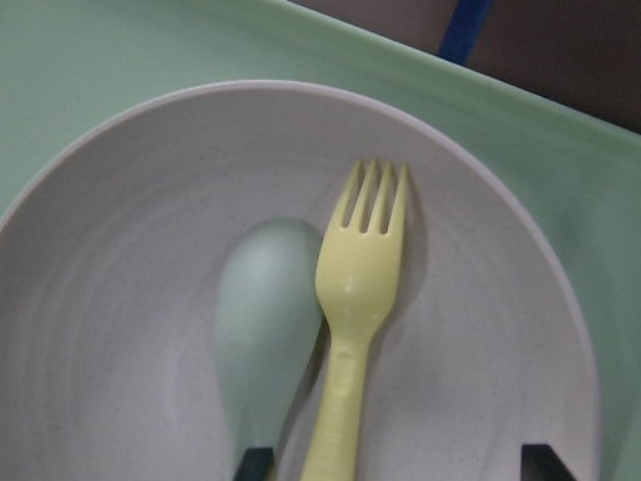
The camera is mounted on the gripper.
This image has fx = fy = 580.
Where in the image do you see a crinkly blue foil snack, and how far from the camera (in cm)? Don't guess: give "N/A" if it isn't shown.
N/A

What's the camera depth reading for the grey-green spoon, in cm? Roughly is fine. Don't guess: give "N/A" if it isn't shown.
18 centimetres

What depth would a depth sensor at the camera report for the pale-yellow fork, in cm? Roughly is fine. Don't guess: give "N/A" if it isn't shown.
18 centimetres

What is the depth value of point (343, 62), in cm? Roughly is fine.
20 centimetres

